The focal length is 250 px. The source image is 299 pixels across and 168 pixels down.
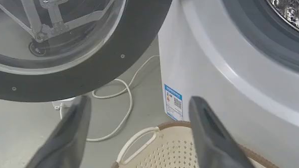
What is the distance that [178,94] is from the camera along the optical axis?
62.8cm

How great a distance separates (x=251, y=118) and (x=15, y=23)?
431 mm

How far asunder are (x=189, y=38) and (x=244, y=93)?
149 mm

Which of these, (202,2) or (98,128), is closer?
(202,2)

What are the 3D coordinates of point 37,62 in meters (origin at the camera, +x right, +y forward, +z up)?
(-0.193, 0.410, 0.037)

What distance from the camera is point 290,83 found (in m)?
0.39

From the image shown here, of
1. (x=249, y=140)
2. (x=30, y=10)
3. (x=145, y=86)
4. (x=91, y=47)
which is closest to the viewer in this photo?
(x=30, y=10)

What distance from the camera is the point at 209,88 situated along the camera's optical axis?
51.7cm

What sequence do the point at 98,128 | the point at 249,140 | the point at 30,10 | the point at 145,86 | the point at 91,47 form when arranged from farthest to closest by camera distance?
the point at 145,86 → the point at 98,128 → the point at 249,140 → the point at 91,47 → the point at 30,10

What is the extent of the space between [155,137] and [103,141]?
9.81 inches

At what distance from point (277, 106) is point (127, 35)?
0.918ft

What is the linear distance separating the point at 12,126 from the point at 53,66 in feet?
1.69

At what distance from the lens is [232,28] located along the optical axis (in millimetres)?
434

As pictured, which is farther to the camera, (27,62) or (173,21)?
(173,21)

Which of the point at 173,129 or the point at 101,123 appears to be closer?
the point at 173,129

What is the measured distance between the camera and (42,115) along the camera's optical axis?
84.0cm

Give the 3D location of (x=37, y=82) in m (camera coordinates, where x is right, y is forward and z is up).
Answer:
(-0.202, 0.432, 0.003)

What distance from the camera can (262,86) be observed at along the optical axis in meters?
0.43

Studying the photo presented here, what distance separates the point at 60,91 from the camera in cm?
45.9

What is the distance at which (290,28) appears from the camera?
42.0 cm

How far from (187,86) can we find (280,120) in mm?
218

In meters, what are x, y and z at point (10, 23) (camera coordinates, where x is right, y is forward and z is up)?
(-0.212, 0.363, 0.093)

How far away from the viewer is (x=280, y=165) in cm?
45.1
